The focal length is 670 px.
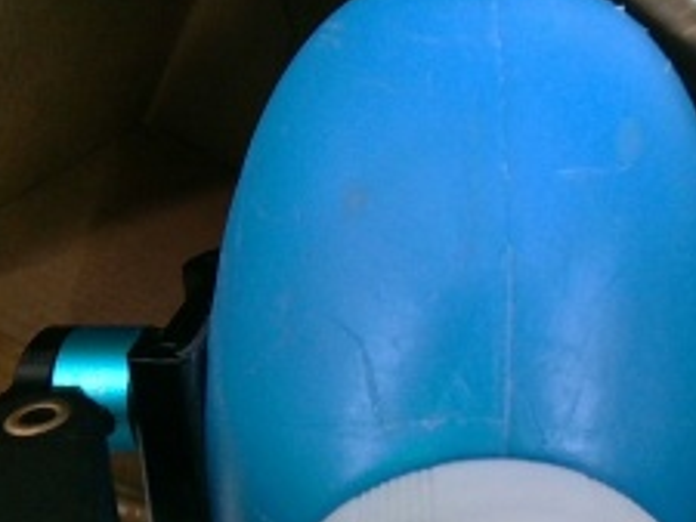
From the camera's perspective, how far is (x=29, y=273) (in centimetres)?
13.3

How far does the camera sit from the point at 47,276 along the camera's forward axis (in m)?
0.135

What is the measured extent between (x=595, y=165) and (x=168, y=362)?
0.053 m

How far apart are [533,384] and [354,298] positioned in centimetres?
2.0

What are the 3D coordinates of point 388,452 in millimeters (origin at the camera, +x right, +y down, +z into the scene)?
(4, 19, 65)

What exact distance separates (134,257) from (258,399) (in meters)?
0.100

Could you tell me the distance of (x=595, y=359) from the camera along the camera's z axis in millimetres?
66

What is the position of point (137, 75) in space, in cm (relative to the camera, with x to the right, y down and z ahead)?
(-6.1, -5.4, 20.0)

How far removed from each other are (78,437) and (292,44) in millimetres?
178

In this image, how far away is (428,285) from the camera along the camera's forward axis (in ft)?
0.222

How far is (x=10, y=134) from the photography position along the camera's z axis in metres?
0.129

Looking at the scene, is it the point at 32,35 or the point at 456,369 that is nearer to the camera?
the point at 456,369

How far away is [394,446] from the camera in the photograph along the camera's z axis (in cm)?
6.5

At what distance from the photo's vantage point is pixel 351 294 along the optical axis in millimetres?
69

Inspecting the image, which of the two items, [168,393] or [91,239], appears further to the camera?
[91,239]

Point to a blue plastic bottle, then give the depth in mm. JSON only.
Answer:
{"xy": [484, 245], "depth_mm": 68}

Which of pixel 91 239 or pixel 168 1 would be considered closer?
pixel 91 239

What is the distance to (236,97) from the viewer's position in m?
0.232
